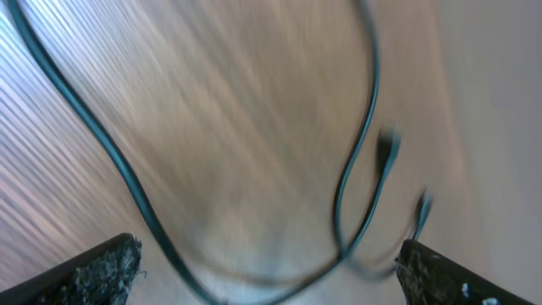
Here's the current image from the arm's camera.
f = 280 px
Measured from the camera, the spot at <461, 91> is 33cm away.
The z-distance from the camera to the spot at <406, 45> is 29cm.
The z-distance from the camera to the spot at <330, 205> is 25cm.
From the viewpoint of this photo, the spot at <344, 287> is 27cm away.
Of the spot at <351, 202> and the spot at <325, 62>, the shallower in depth is the spot at <325, 62>.
Measured in 3D, the distance from the spot at <406, 45> to the spot at <351, 202> is 18cm.
The distance separating the spot at <461, 91> and the spot at <301, 163> is roughly 24cm.
The spot at <301, 163> has a depth from the camera of 22cm.
